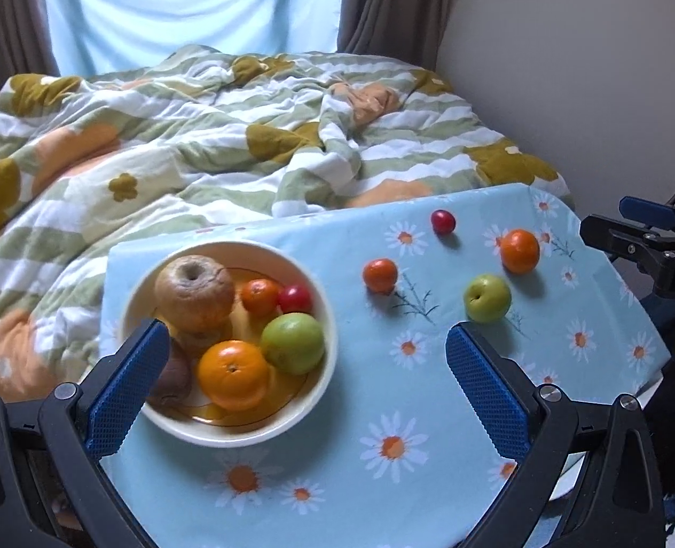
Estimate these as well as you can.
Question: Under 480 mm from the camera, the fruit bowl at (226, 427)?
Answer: Yes.

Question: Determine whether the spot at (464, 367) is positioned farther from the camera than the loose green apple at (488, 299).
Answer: No.

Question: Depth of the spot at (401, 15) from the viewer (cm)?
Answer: Looks like 110.1 cm.

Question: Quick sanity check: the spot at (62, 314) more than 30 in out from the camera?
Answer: No.

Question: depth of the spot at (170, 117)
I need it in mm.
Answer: The depth is 714 mm.

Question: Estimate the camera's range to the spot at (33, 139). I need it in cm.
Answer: Somewhere near 53.6 cm.

